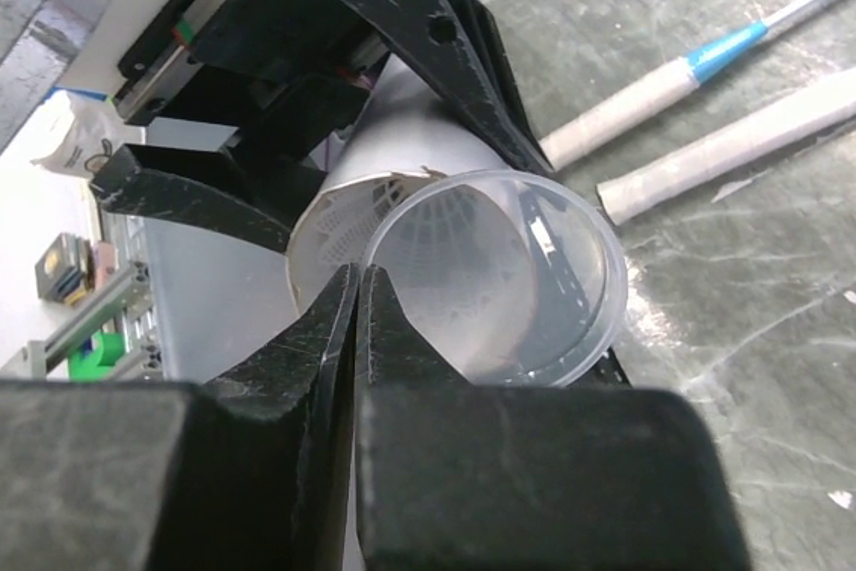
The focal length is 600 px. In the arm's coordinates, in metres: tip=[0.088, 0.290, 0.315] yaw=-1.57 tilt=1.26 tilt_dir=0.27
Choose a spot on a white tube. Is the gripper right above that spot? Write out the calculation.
White tube: at (823, 103)
Where the gripper would land: (475, 299)
Error right in the picture: about 0.093 m
Error up in the picture: about 0.124 m
Picture right, in the arm's axes = (cos(yaw), sin(yaw)) = (cos(-1.57), sin(-1.57)) = (0.001, -1.000)
Picture up, in the arm's axes = (-sin(yaw), cos(yaw)) = (1.000, 0.001)
Move = error right * picture right + error up * picture up = 0.093 * (0.001, -1.000) + 0.124 * (1.000, 0.001) = (0.124, -0.093) m
Target = tip + move = (0.088, 0.290) + (0.124, -0.093) = (0.212, 0.197) m
Distance to move = sqrt(0.124^2 + (-0.093)^2) = 0.155 m
Lined up (within 0.02 m)? 0.155 >= 0.02, so no
